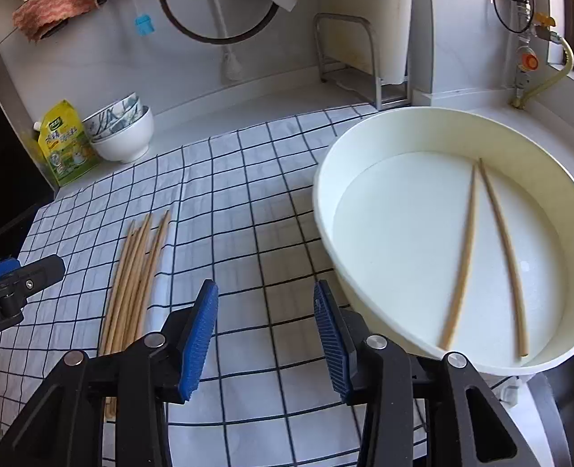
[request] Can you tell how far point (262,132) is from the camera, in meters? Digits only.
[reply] 0.396
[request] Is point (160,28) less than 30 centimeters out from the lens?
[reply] no
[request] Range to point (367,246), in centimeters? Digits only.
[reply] 22.9
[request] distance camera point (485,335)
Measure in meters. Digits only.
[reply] 0.158
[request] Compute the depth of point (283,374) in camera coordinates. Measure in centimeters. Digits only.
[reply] 18.8
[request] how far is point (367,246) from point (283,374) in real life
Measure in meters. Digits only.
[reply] 0.124
